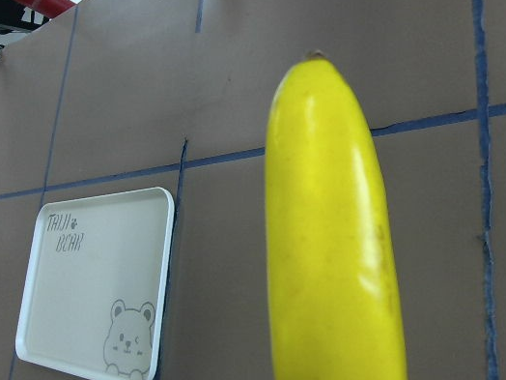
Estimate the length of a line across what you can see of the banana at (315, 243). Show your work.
Actual span ≈ 3.8 cm
Endpoints: (268, 247), (390, 239)
Span in the image = √((390 - 268)² + (247 - 239)²) = 122 px
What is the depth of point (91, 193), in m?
0.751
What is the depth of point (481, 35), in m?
0.409
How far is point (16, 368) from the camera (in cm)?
77.4
